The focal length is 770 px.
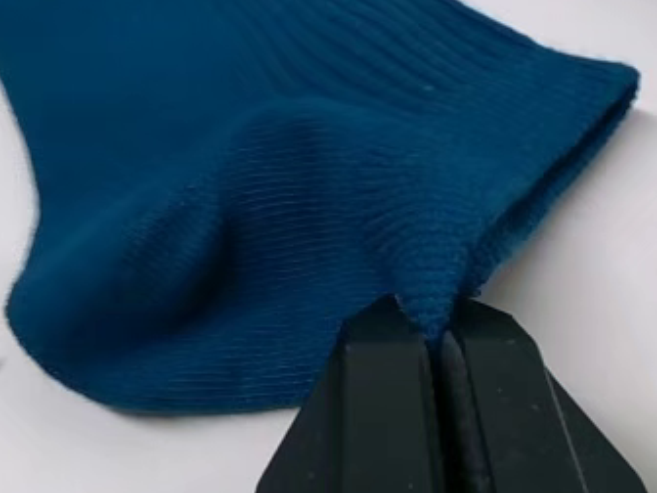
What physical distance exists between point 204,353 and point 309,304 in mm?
16

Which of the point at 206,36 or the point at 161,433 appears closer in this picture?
the point at 161,433

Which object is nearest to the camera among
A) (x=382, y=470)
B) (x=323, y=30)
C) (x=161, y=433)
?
(x=382, y=470)

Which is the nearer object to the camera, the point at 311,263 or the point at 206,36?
the point at 311,263

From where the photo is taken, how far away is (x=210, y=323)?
0.361ft

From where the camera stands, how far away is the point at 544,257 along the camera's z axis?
0.357 feet

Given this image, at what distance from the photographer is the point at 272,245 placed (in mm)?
112

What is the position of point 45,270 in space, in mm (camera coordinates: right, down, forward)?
(-40, 4, 110)

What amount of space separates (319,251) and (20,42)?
85 millimetres

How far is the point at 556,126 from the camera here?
0.377 ft

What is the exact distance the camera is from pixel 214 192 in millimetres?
112

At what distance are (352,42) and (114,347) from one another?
66mm

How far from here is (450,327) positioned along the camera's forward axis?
84 mm

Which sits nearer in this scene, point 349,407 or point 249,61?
point 349,407

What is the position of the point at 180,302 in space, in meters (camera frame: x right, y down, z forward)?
(-0.021, 0.008, 0.109)

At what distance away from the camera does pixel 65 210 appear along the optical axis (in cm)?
12.7

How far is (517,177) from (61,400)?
72 mm

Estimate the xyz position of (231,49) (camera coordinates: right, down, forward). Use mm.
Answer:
(-18, -36, 141)

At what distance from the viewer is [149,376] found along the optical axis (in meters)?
0.108

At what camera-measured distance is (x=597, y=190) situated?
11.4 cm

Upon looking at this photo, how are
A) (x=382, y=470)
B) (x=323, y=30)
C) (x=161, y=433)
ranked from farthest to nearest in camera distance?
(x=323, y=30) → (x=161, y=433) → (x=382, y=470)

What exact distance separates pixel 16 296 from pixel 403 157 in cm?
5.8

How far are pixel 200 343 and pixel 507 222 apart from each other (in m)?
0.047
